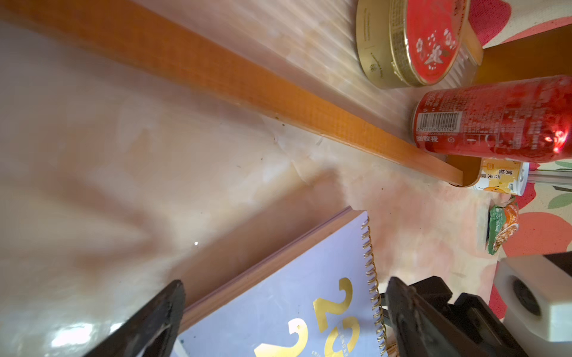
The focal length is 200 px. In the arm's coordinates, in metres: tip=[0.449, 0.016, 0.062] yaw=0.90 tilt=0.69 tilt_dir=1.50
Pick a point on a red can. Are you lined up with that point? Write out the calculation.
Red can: pixel (509, 119)
Spot straight below the gripper: (244, 249)
Gap right in the picture ≈ 0.194 m
Gap up in the picture ≈ 0.084 m
Picture right, in the arm's axes = (cos(yaw), sin(yaw)) = (cos(0.90), sin(0.90)) = (0.622, 0.783)
Picture up, in the arm's axes = (-sin(yaw), cos(yaw)) = (-0.783, 0.622)
Move = gap right · picture right + gap up · picture up = 0.194 · (0.622, 0.783) + 0.084 · (-0.783, 0.622) = (0.055, 0.204) m
Goal = tip + move = (0.449, 0.016) + (0.055, 0.204) = (0.504, 0.220) m
Distance to move = √(0.055² + 0.204²) = 0.211 m
Lined up (within 0.02 m)? 0.211 ≥ 0.02, so no
